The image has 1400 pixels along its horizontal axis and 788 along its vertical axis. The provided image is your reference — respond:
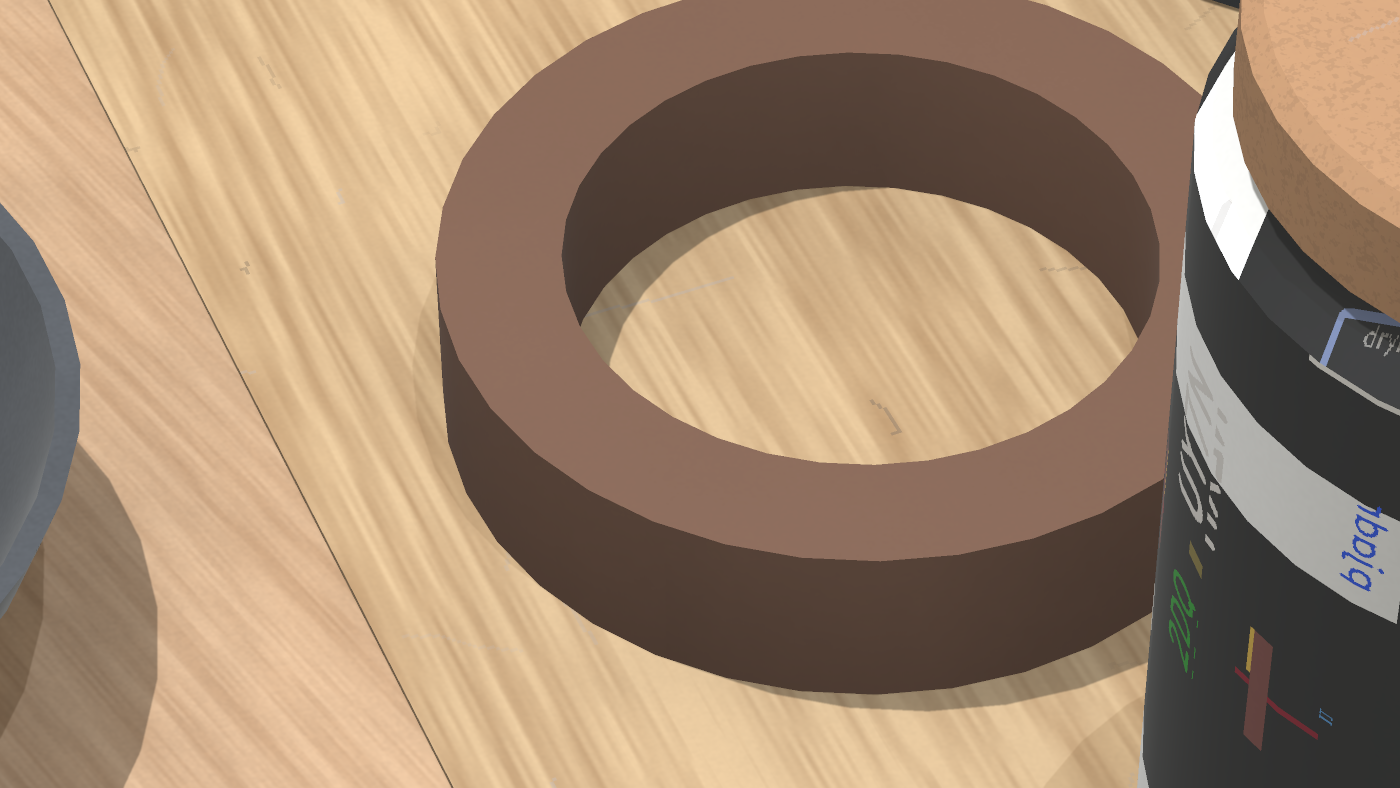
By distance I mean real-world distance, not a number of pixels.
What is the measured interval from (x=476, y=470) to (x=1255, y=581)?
0.16 metres

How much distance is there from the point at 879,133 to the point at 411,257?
65mm

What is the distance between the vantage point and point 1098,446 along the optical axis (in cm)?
61.1

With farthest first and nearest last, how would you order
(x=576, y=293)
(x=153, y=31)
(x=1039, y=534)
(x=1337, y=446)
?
(x=153, y=31) → (x=576, y=293) → (x=1039, y=534) → (x=1337, y=446)

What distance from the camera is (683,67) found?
2.166ft

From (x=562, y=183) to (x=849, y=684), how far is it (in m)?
0.08

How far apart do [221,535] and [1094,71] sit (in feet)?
0.43

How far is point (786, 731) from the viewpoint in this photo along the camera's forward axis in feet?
2.00

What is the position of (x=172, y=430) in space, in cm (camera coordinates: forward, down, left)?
(64.8, 0.5, 6.8)

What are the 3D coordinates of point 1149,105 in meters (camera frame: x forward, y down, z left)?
(0.654, -0.038, -0.059)

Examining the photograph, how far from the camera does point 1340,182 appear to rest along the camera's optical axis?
17.92 inches

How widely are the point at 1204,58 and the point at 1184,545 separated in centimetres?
20.1

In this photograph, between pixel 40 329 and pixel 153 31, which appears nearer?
pixel 40 329

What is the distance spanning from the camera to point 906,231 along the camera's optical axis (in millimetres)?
673

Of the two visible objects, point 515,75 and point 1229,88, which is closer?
point 1229,88

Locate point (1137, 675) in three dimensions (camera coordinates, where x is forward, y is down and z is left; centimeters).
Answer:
(61.6, 3.5, -5.4)

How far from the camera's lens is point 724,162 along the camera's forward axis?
26.39 inches

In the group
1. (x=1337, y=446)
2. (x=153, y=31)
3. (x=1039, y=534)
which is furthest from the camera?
(x=153, y=31)

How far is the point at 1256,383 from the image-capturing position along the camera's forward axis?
0.48 m

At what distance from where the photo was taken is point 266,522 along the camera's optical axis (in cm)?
63.7

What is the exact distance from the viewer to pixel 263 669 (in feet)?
2.03

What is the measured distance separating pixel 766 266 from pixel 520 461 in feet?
0.22
